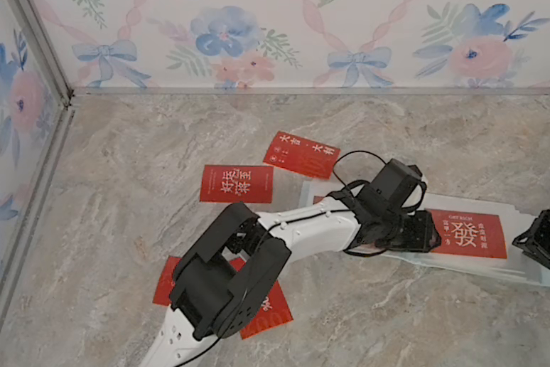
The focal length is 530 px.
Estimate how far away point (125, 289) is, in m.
0.934
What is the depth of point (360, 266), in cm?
95.9
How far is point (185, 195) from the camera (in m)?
1.057
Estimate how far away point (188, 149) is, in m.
1.129
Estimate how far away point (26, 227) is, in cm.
105.0
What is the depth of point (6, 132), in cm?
104.0
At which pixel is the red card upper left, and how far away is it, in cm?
(217, 181), 106.5 cm
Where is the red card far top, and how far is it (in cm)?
(301, 154), 111.4 cm
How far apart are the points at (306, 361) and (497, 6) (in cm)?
79.0
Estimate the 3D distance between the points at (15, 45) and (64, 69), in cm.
15.4
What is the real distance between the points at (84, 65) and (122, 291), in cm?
55.1
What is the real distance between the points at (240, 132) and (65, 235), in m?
0.404
